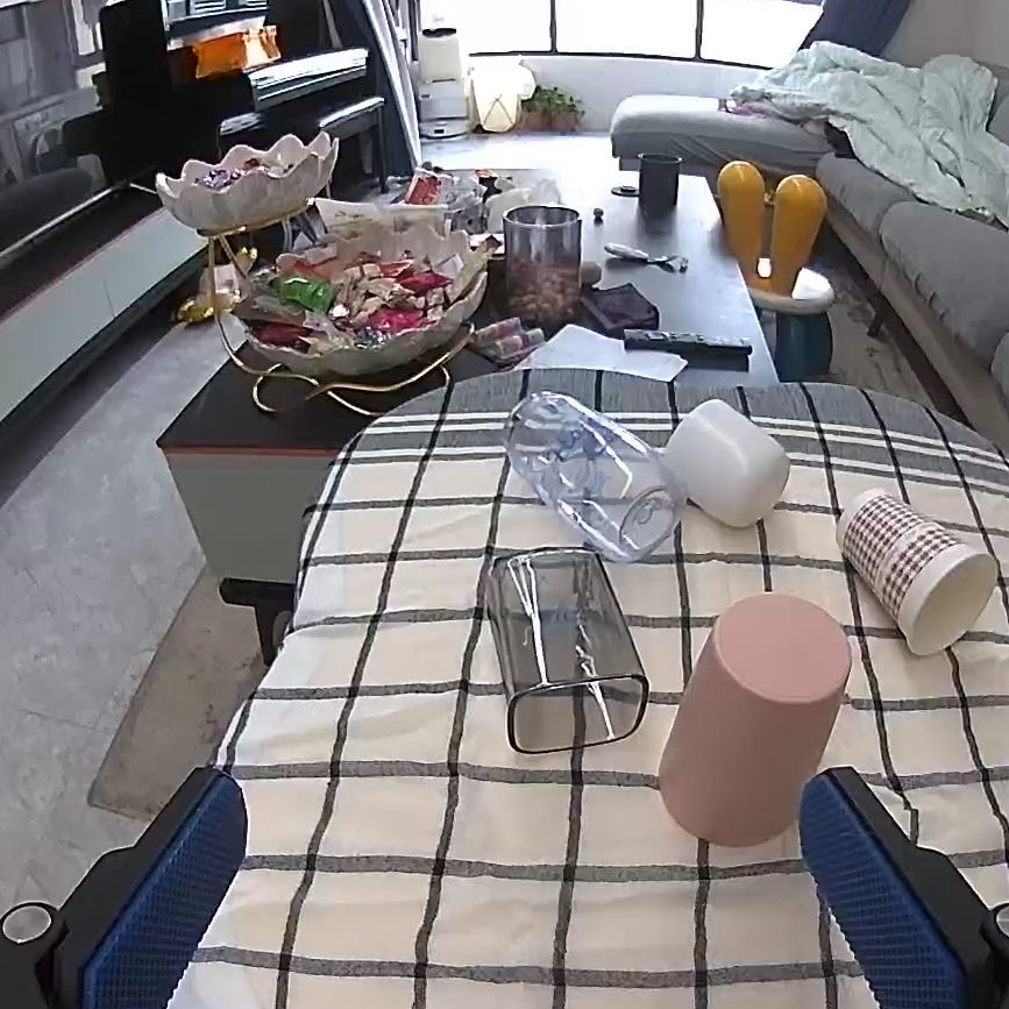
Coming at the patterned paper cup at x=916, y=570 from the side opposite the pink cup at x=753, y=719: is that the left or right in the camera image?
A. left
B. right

B.

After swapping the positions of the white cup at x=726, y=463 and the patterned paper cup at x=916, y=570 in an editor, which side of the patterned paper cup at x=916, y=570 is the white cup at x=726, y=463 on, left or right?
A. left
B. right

B.

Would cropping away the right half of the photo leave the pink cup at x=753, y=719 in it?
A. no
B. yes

A.

